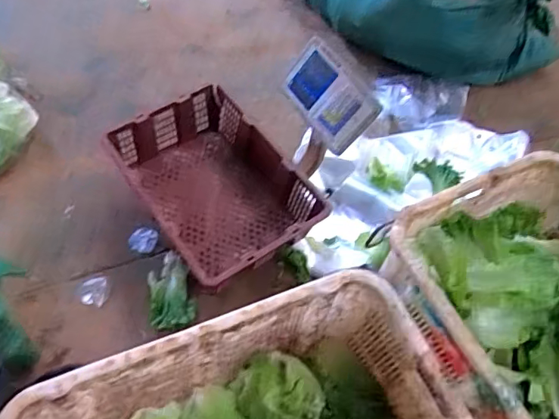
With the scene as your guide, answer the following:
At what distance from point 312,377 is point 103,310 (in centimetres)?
54.7

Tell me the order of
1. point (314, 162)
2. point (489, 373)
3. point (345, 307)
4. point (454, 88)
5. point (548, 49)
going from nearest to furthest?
point (489, 373) < point (345, 307) < point (314, 162) < point (454, 88) < point (548, 49)

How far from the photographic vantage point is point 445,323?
37.12 inches

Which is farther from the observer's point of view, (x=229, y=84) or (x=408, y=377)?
(x=229, y=84)

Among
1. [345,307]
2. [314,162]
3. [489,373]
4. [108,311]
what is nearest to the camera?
[489,373]

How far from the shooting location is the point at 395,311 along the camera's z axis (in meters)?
0.919

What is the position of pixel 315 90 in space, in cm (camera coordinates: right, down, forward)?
(8.4, -28.5, 122.0)

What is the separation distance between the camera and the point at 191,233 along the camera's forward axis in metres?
1.269

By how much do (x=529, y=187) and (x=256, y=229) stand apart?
65.6cm

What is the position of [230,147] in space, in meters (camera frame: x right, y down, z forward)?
(-0.135, -0.168, 1.380)

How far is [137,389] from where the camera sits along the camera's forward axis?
36.68 inches

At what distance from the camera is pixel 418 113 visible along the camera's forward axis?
171.3 centimetres

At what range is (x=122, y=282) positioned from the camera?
127.3 centimetres

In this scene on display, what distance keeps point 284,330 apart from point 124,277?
0.477m

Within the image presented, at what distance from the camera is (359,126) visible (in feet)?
3.807

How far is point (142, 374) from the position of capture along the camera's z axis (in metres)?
0.857

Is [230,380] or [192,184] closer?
[230,380]

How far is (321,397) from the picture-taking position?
0.999 m

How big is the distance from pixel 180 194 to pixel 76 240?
0.307 meters

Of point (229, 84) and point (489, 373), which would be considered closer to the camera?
point (489, 373)

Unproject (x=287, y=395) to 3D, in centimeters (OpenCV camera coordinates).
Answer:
(1.6, 36.1, 99.0)

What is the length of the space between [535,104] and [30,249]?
181.4 cm

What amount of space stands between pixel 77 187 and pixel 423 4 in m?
1.126
